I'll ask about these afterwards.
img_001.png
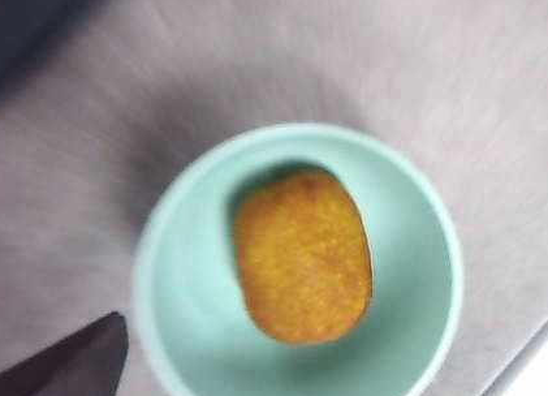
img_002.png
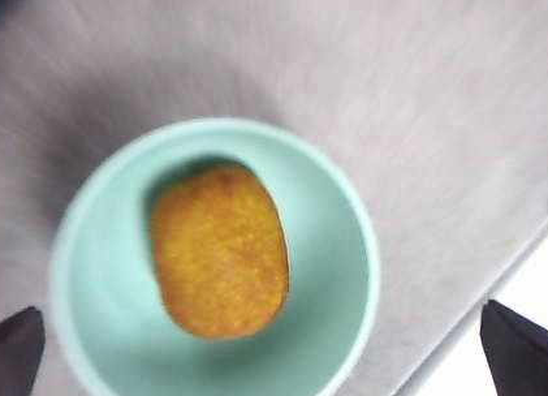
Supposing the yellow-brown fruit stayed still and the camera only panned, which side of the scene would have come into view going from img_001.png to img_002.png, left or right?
right
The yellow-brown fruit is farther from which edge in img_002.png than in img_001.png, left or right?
right
